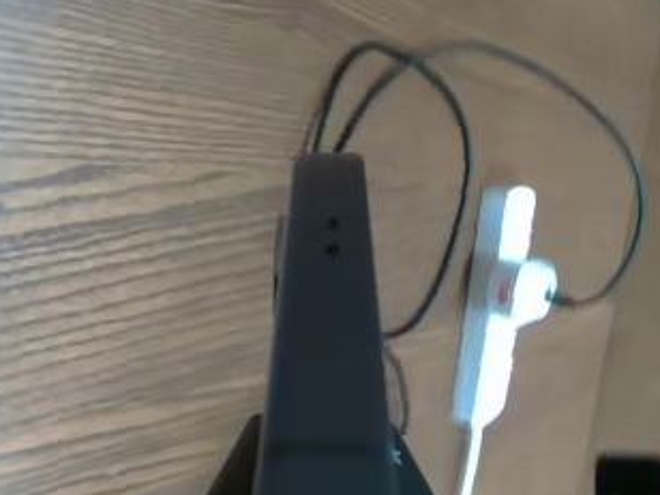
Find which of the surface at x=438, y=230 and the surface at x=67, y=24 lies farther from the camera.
the surface at x=438, y=230

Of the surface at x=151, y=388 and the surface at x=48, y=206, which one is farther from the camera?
the surface at x=151, y=388

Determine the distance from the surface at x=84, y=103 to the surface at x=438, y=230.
31.1cm

